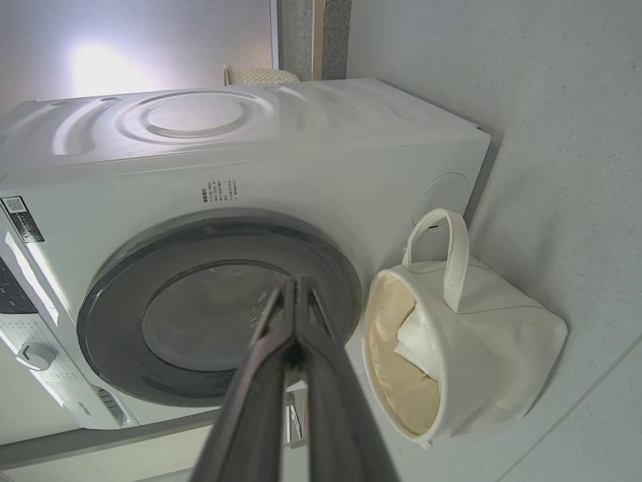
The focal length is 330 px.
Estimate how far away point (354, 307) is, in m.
0.582
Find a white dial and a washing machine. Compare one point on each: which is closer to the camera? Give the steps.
White dial: at (35, 355), depth: about 50.7 cm
Washing machine: at (128, 211), depth: about 43.7 cm
Depths: 43.7 < 50.7
Closer to the camera: washing machine
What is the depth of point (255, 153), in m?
0.454
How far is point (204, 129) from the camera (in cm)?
52.6
